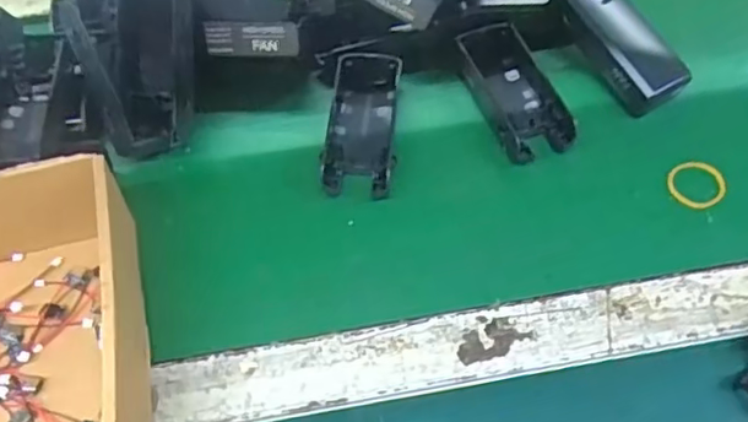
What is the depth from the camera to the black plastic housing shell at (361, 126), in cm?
47.3
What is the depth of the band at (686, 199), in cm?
45.7
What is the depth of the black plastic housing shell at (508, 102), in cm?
48.8
